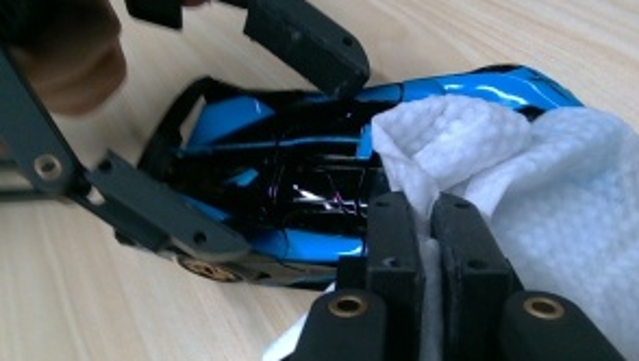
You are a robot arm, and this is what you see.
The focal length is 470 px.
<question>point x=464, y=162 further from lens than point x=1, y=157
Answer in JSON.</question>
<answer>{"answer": false}</answer>
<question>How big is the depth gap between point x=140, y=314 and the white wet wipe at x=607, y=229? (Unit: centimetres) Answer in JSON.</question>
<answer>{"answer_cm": 8.7}</answer>
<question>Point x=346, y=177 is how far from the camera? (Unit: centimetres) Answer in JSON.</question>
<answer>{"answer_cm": 12.7}</answer>
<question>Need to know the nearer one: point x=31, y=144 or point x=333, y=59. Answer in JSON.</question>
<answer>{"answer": "point x=31, y=144"}</answer>
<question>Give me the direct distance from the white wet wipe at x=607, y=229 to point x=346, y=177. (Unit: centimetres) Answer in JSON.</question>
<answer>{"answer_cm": 6.4}</answer>
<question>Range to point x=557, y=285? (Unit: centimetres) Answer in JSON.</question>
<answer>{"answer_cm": 8.6}</answer>
